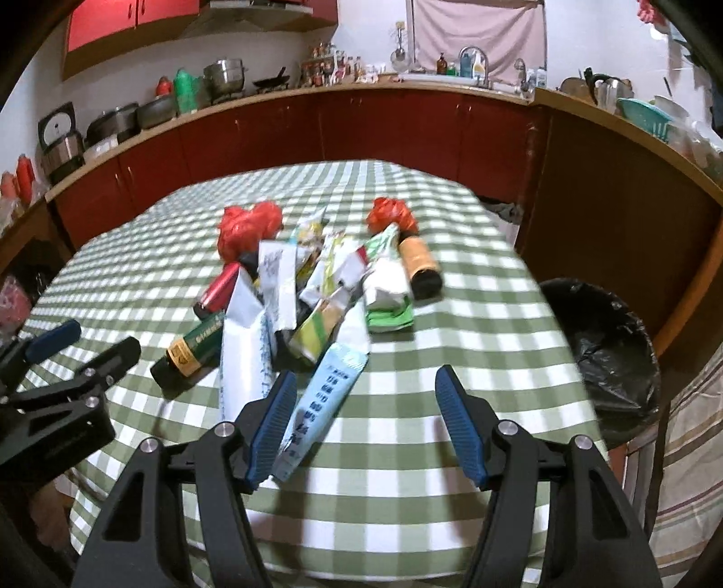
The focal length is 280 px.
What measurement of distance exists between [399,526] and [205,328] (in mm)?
159

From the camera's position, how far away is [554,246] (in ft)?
1.84

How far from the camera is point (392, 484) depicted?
0.11 metres

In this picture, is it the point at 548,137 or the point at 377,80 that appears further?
the point at 377,80

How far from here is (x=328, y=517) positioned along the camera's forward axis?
0.10 metres

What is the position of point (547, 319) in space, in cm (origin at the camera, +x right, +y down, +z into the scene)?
(13.5, 1.0, 17.4)

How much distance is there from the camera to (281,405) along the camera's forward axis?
0.307 feet

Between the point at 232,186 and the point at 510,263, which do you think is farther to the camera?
the point at 232,186

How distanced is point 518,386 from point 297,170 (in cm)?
52.9

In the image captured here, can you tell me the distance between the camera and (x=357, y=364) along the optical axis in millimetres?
158

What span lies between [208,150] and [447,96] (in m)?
1.36

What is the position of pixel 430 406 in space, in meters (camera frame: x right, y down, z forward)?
(0.035, 0.053, 0.138)

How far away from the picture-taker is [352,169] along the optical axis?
472 mm

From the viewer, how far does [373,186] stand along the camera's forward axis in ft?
1.20

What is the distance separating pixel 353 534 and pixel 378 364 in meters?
0.10

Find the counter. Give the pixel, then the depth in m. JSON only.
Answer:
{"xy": [316, 93], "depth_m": 1.535}

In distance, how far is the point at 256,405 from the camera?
0.09 metres

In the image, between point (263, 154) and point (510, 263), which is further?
point (263, 154)
